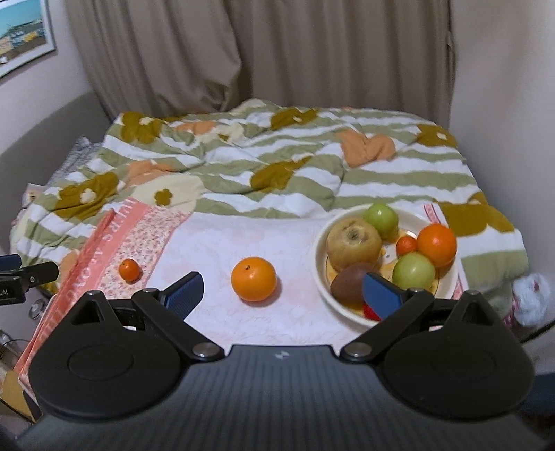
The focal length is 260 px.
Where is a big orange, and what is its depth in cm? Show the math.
Position in the image: (253, 276)
Opposite edges: (231, 285), (275, 273)
Span in pixels = sqrt((275 - 231)^2 + (285 - 273)^2) = 46 px
True span ≈ 5.8 cm
Distance from the camera = focal length * true span / span in pixels = 260 * 5.8 / 46 = 32.8 cm
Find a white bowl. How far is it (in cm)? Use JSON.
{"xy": [413, 223], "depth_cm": 36.0}
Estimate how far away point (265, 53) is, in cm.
116.7
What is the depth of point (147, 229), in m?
0.462
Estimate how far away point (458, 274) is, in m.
0.297
